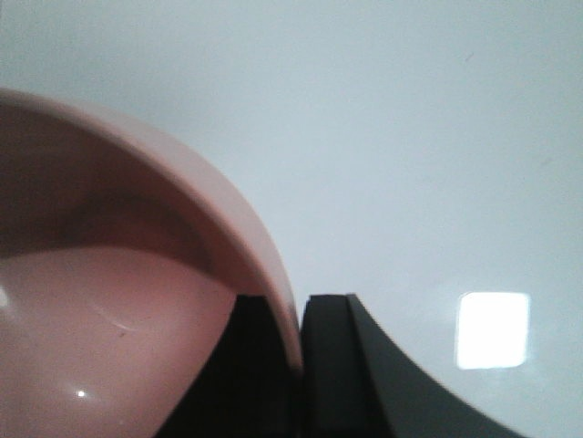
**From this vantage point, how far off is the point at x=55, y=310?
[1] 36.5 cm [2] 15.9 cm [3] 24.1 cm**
2

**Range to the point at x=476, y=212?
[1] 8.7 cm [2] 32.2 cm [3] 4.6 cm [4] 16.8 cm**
2

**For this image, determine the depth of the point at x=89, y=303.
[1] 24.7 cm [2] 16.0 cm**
2

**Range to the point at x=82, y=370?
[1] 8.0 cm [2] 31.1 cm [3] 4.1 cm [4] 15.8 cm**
4

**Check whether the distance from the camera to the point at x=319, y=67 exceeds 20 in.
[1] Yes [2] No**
2

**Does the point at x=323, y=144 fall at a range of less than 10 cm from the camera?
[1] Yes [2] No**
2

